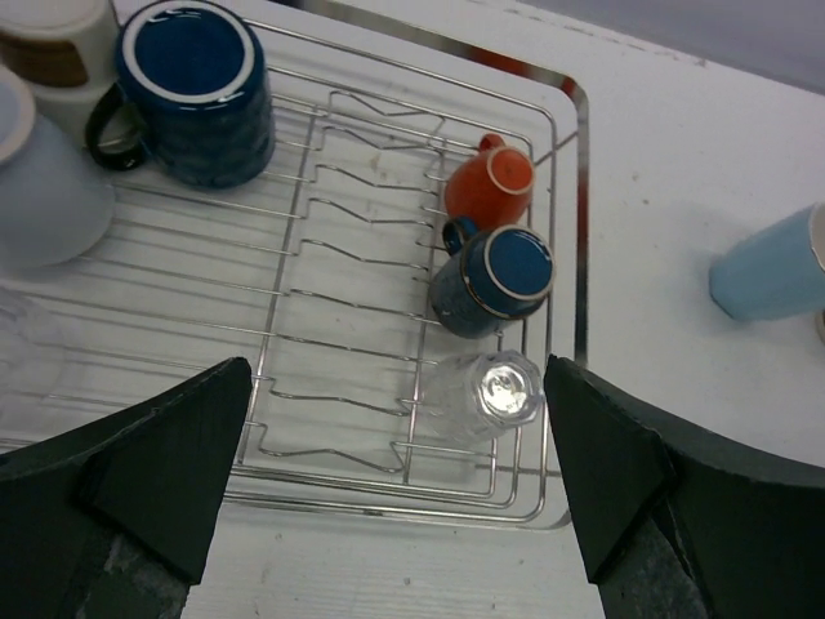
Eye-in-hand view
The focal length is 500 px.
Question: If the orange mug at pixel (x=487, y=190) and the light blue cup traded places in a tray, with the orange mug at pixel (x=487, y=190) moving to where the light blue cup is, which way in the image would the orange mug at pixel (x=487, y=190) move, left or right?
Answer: Right.

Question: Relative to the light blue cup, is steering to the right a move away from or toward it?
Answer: Toward.

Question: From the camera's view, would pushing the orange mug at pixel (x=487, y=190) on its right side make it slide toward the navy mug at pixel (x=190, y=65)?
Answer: Yes.

